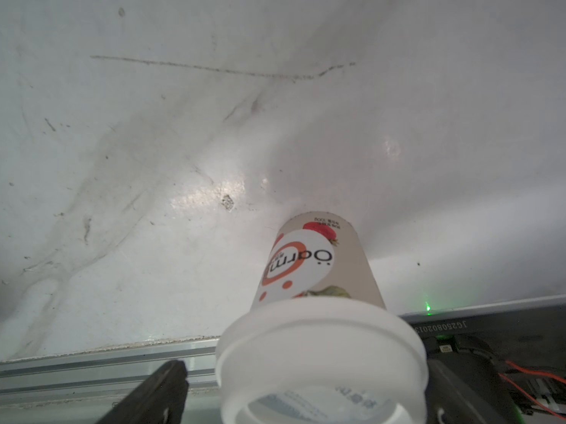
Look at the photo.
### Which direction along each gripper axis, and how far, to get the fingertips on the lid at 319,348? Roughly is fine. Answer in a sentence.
Along the gripper's own axes, the lid at 319,348 is offset from the fingertips by 0cm right, 4cm up and 2cm back.

